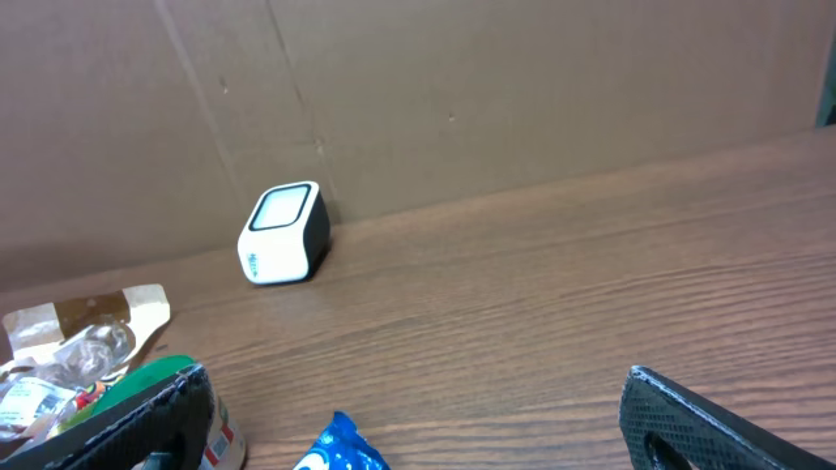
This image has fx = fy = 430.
Are the parallel jaws to the right of the printed barcode @ (218, 448)? Write 1 for yes and 0 for no.
1
Does the packet @ (341, 451) lie more than 20 inches away from the gripper's fingertips in a direct line? Write 1 for yes and 0 for no.
0
